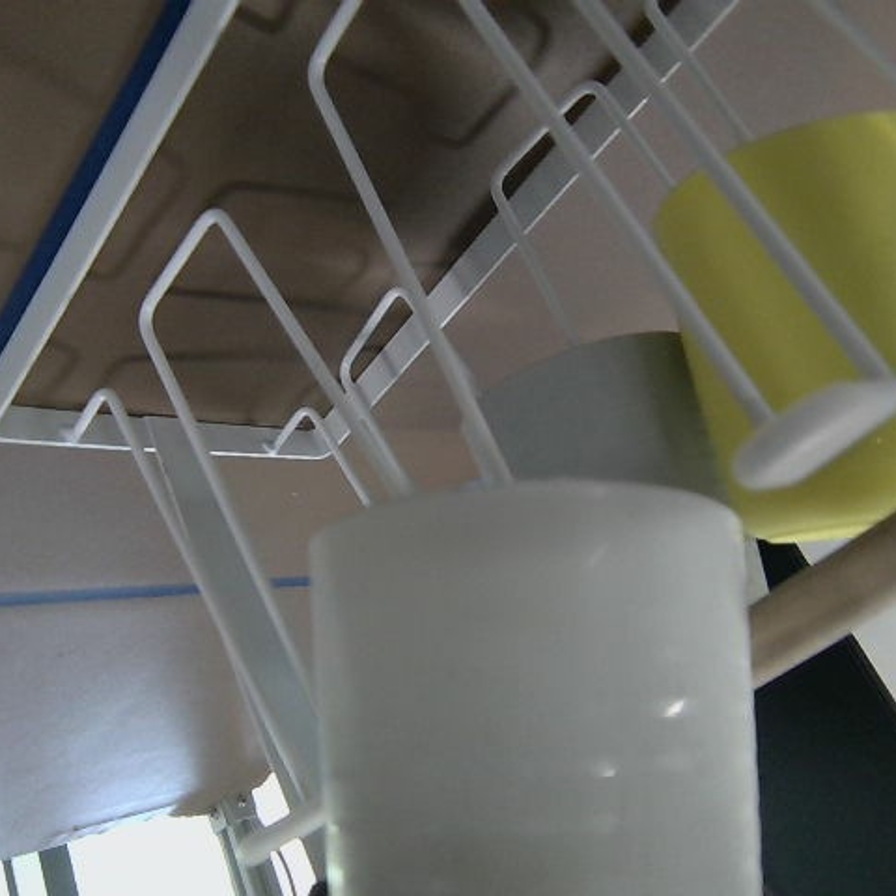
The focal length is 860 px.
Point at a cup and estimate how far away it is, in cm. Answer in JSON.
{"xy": [531, 644], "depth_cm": 9.3}
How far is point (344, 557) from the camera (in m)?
0.107
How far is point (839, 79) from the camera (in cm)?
32.1
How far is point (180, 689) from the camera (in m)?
0.532
